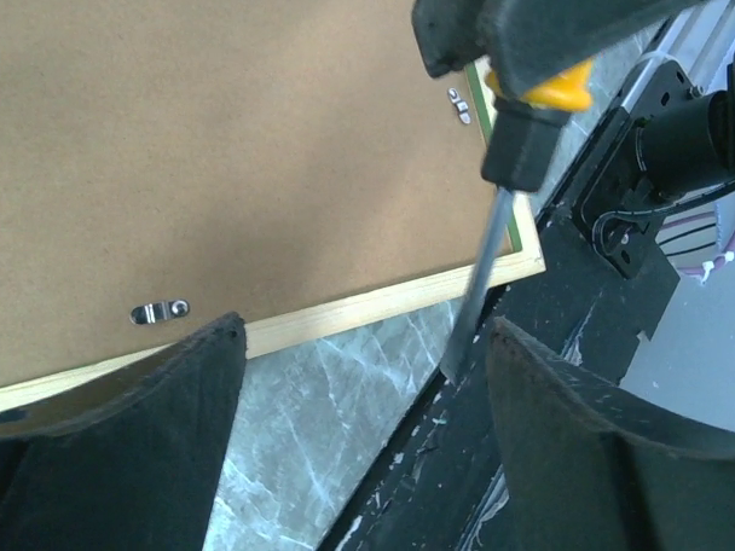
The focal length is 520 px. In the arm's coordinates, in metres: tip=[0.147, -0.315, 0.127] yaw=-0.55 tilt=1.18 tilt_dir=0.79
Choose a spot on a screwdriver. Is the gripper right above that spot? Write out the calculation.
Screwdriver: pixel (532, 119)
Where the gripper would land: (268, 346)
Gap right in the picture: about -0.009 m, ignoring height (the point only appears right of the landing spot because of the viewpoint)
Gap up in the picture: about 0.025 m
Picture right, in the arm's axes = (cos(yaw), sin(yaw)) = (cos(-0.55), sin(-0.55)) = (0.853, -0.523)
Picture up, in the arm's axes = (-sin(yaw), cos(yaw)) = (0.523, 0.853)
Move = gap right * picture right + gap up * picture up = -0.009 * (0.853, -0.523) + 0.025 * (0.523, 0.853) = (0.005, 0.026) m
New position = tip + move = (0.147, -0.315) + (0.005, 0.026) = (0.152, -0.289) m
Distance to move = sqrt(0.005^2 + 0.026^2) = 0.026 m
Lined up (within 0.02 m)? 0.026 >= 0.02, so no
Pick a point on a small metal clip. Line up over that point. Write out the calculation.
Small metal clip: pixel (165, 309)
Where the gripper would land: (268, 346)
Gap right in the picture: about -0.043 m
Gap up in the picture: about 0.012 m
Picture right, in the arm's axes = (cos(yaw), sin(yaw)) = (cos(-0.55), sin(-0.55)) = (0.853, -0.523)
Picture up, in the arm's axes = (-sin(yaw), cos(yaw)) = (0.523, 0.853)
Move = gap right * picture right + gap up * picture up = -0.043 * (0.853, -0.523) + 0.012 * (0.523, 0.853) = (-0.030, 0.033) m
New position = tip + move = (0.147, -0.315) + (-0.030, 0.033) = (0.117, -0.282) m
Distance to move = sqrt((-0.030)^2 + 0.033^2) = 0.045 m
Lined up before the move (within 0.02 m)? 0.045 >= 0.02, so no
